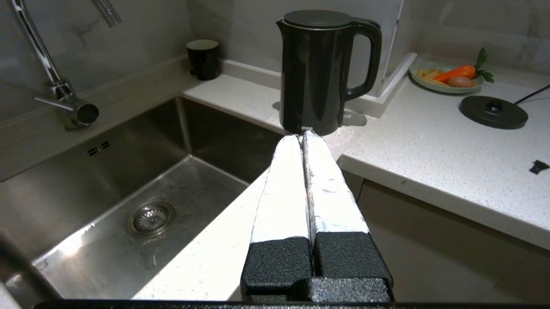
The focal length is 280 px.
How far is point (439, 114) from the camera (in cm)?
68.2
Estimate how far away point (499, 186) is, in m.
0.493
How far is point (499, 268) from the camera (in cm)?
53.3
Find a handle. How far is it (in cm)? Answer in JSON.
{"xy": [365, 27], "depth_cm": 49.1}
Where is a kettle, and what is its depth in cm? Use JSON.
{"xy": [319, 31], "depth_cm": 47.0}
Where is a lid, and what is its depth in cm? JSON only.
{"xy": [308, 18], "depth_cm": 50.2}
